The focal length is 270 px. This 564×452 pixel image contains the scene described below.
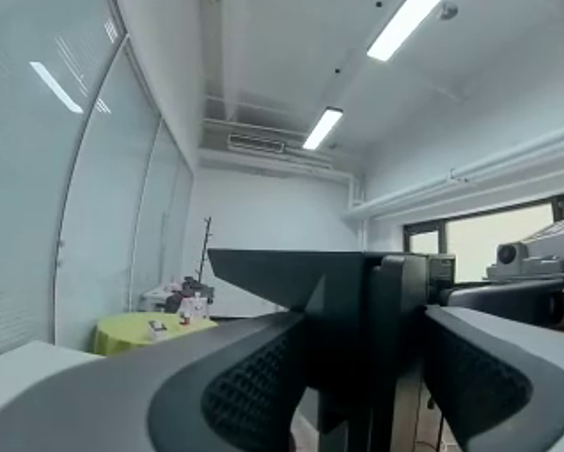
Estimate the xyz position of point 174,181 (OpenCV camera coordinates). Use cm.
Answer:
(-129.3, -49.5, 324.0)

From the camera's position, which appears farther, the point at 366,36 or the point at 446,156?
the point at 446,156

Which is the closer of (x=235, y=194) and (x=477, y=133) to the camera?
(x=477, y=133)

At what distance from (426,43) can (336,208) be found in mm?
3246

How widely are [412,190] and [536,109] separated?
1.554m

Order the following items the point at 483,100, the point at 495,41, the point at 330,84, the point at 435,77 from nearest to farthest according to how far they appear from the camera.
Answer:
the point at 495,41 < the point at 483,100 < the point at 435,77 < the point at 330,84

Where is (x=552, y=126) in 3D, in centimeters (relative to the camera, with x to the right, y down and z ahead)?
(211.3, -73.9, 132.2)

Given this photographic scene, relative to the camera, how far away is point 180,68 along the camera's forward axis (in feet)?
7.774

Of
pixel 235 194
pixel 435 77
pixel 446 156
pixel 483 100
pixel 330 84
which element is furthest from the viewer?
pixel 235 194

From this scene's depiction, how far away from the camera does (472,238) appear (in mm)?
2671

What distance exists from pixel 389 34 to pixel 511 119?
144.8cm

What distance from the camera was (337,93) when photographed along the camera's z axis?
284.9 centimetres

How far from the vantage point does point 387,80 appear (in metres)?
2.543

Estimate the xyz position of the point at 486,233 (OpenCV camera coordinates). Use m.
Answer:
(2.276, 0.162, 2.467)

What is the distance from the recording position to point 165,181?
9.517ft

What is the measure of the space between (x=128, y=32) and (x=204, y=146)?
9.782 ft

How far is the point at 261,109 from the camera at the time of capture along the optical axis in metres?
3.766

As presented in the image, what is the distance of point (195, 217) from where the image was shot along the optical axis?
433.4cm

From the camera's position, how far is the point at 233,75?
2.973 m

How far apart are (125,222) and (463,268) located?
3.490 m

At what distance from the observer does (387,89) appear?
2.700 m

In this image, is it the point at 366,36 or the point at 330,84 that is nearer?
the point at 366,36

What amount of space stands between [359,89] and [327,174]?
72.23 inches
